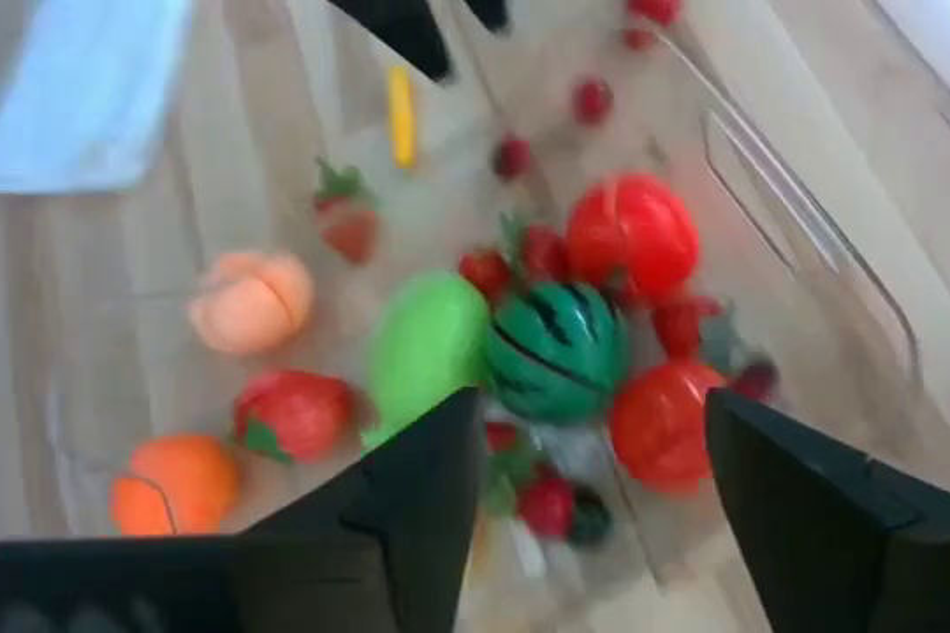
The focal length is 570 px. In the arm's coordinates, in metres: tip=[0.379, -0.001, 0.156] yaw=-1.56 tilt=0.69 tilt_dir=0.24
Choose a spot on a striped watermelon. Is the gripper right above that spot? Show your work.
Striped watermelon: at (556, 349)
Where the gripper would land: (638, 455)
Error right in the image ~ -0.029 m
Error up in the image ~ 0.038 m
Image right, in the arm's axes = (cos(yaw), sin(yaw)) = (cos(-1.56), sin(-1.56)) = (0.011, -1.000)
Image up, in the arm's axes = (-sin(yaw), cos(yaw)) = (1.000, 0.011)
Move = error right * image right + error up * image up = -0.029 * (0.011, -1.000) + 0.038 * (1.000, 0.011) = (0.038, 0.029) m
Target = tip + move = (0.379, -0.001) + (0.038, 0.029) = (0.417, 0.028) m
Distance to move = sqrt(0.038**2 + 0.029**2) = 0.048 m
Lined up (within 0.02 m)? 0.048 >= 0.02, so no
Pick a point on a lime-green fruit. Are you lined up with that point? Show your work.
Lime-green fruit: at (426, 349)
Where the gripper would land: (638, 455)
Error right in the image ~ -0.089 m
Error up in the image ~ 0.045 m
Image right, in the arm's axes = (cos(yaw), sin(yaw)) = (cos(-1.56), sin(-1.56)) = (0.011, -1.000)
Image up, in the arm's axes = (-sin(yaw), cos(yaw)) = (1.000, 0.011)
Move = error right * image right + error up * image up = -0.089 * (0.011, -1.000) + 0.045 * (1.000, 0.011) = (0.044, 0.089) m
Target = tip + move = (0.379, -0.001) + (0.044, 0.089) = (0.423, 0.088) m
Distance to move = sqrt(0.044**2 + 0.089**2) = 0.099 m
Lined up (within 0.02 m)? 0.099 >= 0.02, so no
